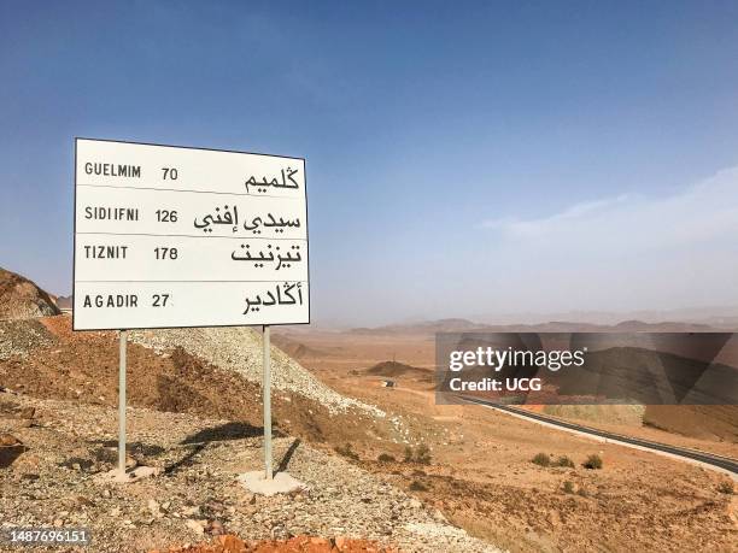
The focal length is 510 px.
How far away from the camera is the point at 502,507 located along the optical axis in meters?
13.1

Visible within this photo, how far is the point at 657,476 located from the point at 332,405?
18137mm

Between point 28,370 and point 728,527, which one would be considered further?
point 28,370

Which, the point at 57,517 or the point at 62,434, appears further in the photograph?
the point at 62,434

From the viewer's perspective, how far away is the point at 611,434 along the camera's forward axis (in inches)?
1582

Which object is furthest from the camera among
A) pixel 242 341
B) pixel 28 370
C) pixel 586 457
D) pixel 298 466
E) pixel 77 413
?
pixel 242 341

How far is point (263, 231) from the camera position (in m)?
11.3

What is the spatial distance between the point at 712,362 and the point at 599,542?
51510mm

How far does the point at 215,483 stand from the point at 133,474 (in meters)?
1.70

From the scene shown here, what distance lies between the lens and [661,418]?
159 feet

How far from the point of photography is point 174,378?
87.4 ft

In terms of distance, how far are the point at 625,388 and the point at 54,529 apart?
56.0 meters

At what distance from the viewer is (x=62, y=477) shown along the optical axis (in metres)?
10.1

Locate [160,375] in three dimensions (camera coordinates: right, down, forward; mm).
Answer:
(-10795, 5131, 26438)

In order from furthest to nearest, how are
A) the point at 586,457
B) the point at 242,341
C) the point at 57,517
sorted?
1. the point at 242,341
2. the point at 586,457
3. the point at 57,517

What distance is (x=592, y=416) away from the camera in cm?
4959

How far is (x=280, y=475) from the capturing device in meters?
11.8

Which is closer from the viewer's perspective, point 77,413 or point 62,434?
point 62,434

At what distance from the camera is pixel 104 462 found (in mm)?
11664

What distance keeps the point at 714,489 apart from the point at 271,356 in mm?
27802

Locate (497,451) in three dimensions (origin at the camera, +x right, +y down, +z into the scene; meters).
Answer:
(7.15, 9.73, 28.36)

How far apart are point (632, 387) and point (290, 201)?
5320 cm

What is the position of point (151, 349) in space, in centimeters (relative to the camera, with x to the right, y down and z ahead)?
(-1260, 426, 2948)
